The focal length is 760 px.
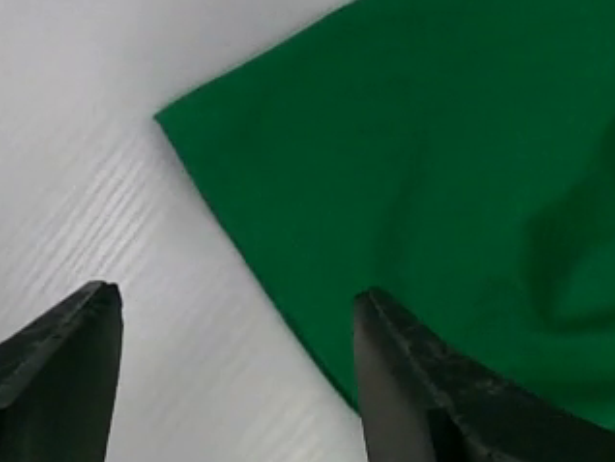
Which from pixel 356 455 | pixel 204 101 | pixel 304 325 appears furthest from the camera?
pixel 356 455

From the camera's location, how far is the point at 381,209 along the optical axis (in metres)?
0.24

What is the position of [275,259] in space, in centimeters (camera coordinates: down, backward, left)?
(0.9, -24.5, 1.0)

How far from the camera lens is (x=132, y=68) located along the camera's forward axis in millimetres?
232

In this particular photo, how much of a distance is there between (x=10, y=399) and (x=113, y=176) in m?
0.16

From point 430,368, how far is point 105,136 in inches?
6.53

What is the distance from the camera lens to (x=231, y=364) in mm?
259

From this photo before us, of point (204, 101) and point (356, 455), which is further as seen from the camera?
point (356, 455)

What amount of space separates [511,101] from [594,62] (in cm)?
2.8

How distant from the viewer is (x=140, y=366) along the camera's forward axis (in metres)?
0.26

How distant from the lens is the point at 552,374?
261mm

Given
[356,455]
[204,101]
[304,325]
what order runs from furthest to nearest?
[356,455], [304,325], [204,101]

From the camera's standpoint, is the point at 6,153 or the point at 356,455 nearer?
the point at 6,153

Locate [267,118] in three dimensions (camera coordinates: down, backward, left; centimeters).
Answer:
(-3.5, -23.2, 1.2)

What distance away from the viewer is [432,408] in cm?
8.5

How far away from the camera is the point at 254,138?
0.766 feet

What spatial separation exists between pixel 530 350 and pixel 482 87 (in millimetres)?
90

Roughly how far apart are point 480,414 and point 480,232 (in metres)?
0.17

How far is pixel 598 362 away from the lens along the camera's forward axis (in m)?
0.26

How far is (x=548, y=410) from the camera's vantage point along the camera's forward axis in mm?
86

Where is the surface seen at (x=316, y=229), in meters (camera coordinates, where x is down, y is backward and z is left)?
(-0.001, -0.242, -0.003)

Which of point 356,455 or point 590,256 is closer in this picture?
point 590,256

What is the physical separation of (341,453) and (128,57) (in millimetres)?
155
